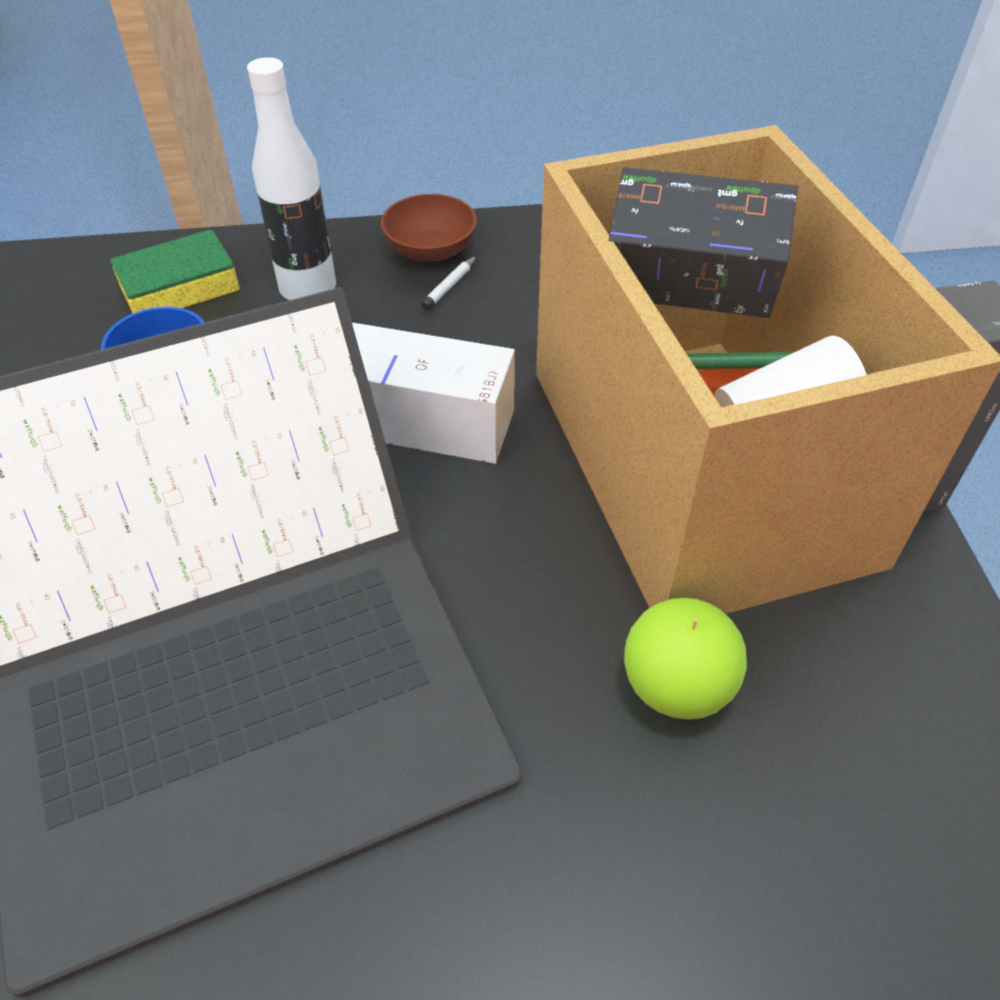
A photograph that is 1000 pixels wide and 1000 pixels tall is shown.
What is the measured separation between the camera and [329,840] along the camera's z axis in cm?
59.9

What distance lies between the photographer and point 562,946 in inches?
22.43

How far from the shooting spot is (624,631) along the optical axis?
28.08 inches

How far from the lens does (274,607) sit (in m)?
0.712

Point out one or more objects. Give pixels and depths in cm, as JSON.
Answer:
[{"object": "box", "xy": [705, 239], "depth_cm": 65.5}, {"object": "bowl", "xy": [429, 226], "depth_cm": 104.5}]

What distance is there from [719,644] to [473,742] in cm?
17.9

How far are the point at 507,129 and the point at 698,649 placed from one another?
233.2 centimetres

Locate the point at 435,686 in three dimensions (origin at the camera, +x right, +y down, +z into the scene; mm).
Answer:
(-46, 133, 670)

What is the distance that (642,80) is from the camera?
2.831m

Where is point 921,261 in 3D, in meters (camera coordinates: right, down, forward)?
(1.009, -0.571, 2.246)

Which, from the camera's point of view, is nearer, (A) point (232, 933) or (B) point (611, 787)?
(A) point (232, 933)

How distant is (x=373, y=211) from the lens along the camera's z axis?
2.386 meters

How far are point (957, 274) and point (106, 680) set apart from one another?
2.159 m

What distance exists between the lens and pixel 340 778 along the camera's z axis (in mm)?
626

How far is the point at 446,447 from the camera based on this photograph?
823 mm

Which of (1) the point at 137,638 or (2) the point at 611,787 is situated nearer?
(2) the point at 611,787

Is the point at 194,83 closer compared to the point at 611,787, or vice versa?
the point at 611,787

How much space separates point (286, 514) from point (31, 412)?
0.188 meters
